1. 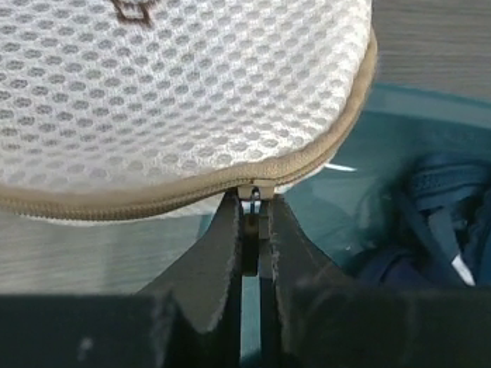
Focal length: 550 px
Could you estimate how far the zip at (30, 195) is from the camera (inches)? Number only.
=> 5.1
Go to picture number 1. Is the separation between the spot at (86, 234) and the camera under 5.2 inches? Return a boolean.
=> false
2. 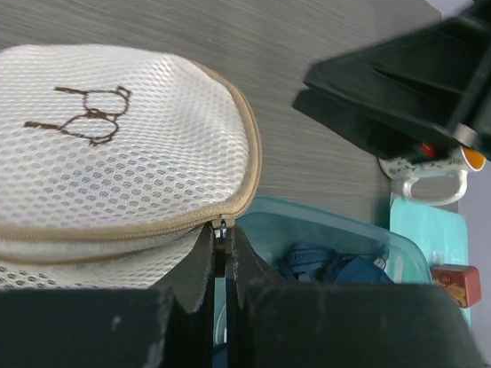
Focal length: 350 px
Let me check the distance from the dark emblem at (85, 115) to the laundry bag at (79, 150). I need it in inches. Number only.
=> 0.8
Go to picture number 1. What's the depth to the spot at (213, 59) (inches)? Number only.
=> 5.7
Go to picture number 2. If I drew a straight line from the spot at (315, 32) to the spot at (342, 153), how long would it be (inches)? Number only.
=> 6.8
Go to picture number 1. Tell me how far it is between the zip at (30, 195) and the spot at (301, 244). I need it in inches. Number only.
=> 2.6
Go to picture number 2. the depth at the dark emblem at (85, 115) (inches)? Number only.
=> 6.0
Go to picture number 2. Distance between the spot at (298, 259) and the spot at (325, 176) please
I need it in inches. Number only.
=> 5.0
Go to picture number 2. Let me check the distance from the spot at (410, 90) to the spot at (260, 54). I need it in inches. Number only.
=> 10.4
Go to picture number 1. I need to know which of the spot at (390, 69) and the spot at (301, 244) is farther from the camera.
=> spot at (390, 69)
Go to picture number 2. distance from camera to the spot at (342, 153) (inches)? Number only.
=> 19.4
